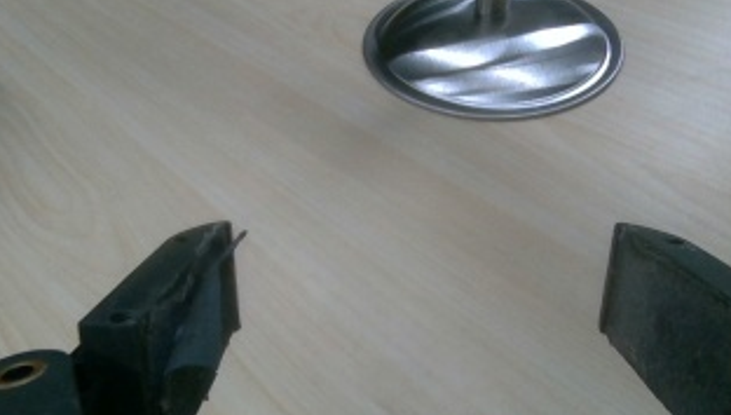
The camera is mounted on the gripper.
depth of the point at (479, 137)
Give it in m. 0.250
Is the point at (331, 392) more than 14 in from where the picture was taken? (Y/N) N
